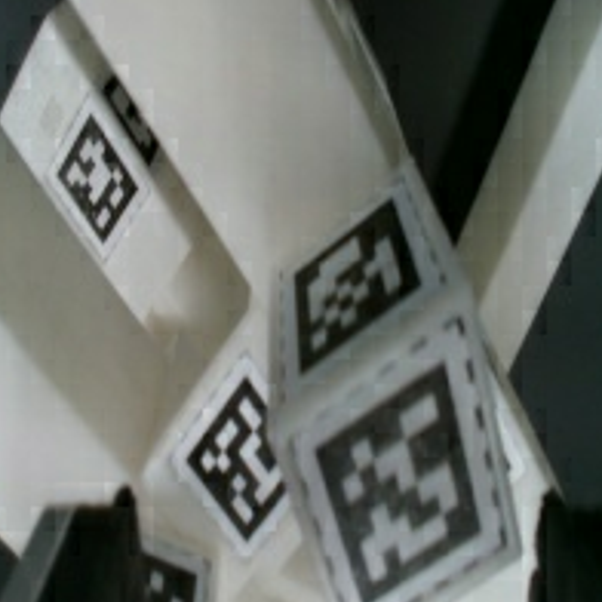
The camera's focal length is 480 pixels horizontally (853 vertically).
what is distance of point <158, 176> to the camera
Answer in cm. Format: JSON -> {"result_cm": 16.6}
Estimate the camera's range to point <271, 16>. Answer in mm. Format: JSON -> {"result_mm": 80}
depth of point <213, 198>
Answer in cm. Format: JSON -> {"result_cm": 8.9}
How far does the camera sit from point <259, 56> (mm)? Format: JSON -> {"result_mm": 82}
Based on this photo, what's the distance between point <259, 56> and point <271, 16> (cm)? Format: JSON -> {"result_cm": 0.4}
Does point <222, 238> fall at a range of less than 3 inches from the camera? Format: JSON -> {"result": false}
